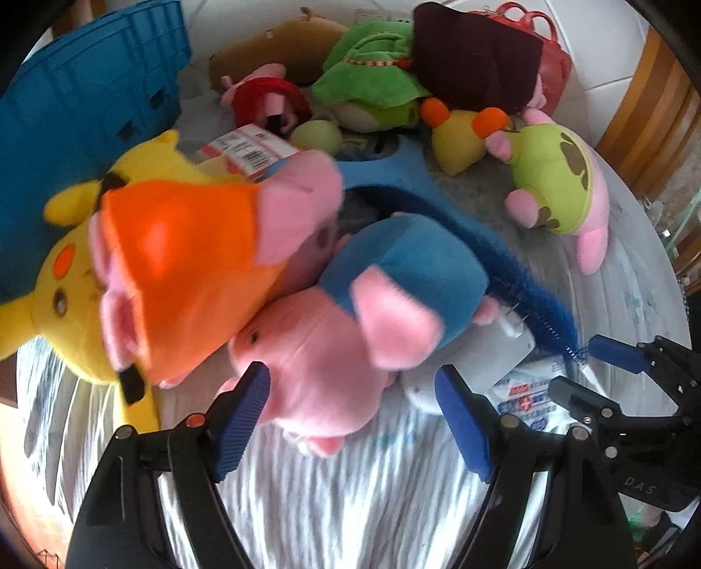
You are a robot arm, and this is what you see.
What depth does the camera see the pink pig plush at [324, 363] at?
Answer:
Close to 13.4 cm.
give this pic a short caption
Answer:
a robot gripper over a pile of plush toys
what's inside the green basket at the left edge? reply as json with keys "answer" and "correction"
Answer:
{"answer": null, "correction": "the basket at the left edge is blue, not green, and its contents can't be seen"}
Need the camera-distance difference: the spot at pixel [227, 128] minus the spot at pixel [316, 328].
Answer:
About 20.9 cm further away.
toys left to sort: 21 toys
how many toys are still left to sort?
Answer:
there are 21 toys left to sort.
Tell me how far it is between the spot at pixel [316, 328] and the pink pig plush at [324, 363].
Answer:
They're about 2.0 cm apart.
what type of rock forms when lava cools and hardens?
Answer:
igneous rock
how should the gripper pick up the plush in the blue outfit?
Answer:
close the fingers gently around its soft body and lift slowly so the toys leaning on it don't tumble.
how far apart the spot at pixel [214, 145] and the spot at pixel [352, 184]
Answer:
Roughly 17.7 cm in a straight line.
